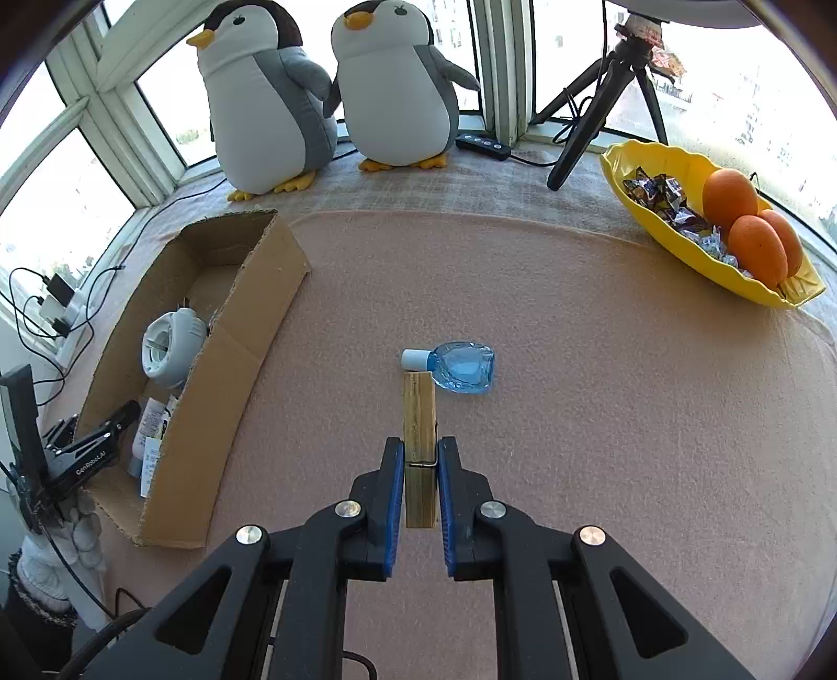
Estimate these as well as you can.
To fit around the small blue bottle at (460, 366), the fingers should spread 2.8 cm.
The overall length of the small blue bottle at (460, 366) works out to 5.5 cm.
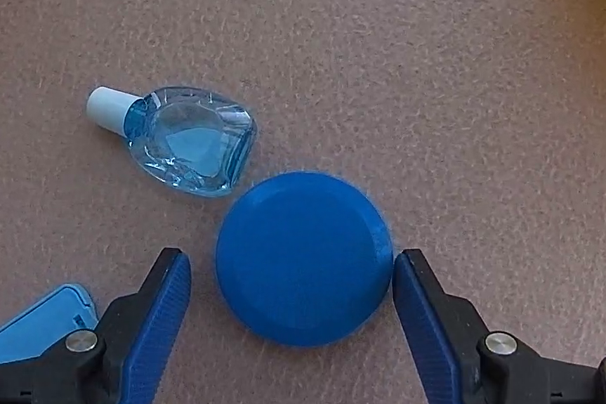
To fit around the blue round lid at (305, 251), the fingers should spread 4.8 cm.
